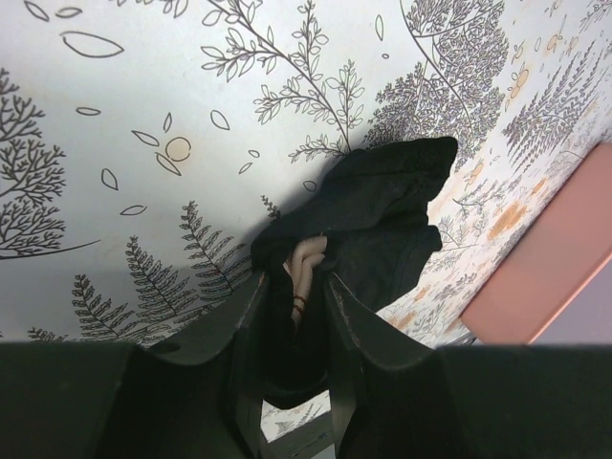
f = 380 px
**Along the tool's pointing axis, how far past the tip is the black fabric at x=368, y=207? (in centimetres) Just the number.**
2.3

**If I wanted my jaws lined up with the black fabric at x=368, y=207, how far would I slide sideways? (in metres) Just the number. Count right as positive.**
0.029

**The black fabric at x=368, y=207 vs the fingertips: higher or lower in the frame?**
higher

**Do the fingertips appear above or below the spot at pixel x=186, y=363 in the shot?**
above

